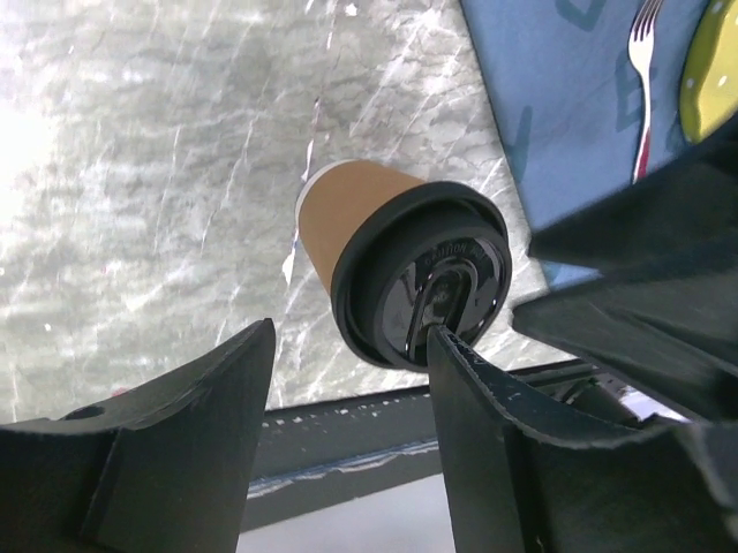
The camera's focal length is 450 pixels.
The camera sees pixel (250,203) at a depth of 24 cm.
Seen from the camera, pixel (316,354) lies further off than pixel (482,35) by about 7 cm.
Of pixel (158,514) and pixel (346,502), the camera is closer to pixel (158,514).
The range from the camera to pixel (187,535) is 8 cm.
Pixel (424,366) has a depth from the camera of 20 cm.
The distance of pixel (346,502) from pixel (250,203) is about 31 cm.
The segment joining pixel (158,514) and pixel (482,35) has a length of 26 cm.
